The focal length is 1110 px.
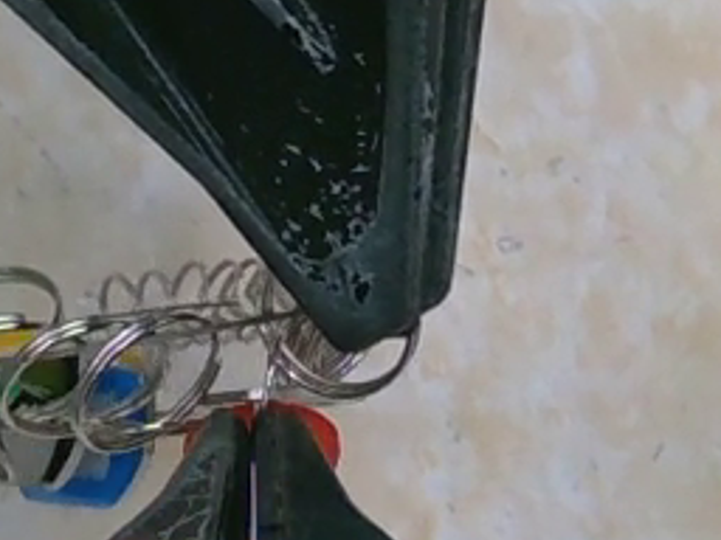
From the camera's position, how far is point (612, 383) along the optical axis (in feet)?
1.257

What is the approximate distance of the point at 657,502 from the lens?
1.258ft

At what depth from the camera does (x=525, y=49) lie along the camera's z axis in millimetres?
392

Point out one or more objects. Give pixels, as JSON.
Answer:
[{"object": "keyring", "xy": [108, 336]}]

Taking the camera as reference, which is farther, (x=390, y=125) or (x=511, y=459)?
(x=511, y=459)

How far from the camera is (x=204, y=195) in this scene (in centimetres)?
31.4

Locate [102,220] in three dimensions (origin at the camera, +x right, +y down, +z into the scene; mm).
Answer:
(-70, -13, 297)

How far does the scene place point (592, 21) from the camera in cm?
41.3

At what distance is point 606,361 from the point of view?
383 millimetres

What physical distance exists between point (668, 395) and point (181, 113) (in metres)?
0.300

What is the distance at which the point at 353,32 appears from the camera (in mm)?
119

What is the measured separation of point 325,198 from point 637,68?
31.7 cm

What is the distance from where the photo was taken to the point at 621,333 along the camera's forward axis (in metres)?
0.389

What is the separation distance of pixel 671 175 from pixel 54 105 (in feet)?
0.764

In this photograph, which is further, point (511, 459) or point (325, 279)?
point (511, 459)

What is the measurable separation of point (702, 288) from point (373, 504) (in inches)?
6.49

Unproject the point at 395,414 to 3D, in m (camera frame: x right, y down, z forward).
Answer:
(0.010, 0.044, 0.334)
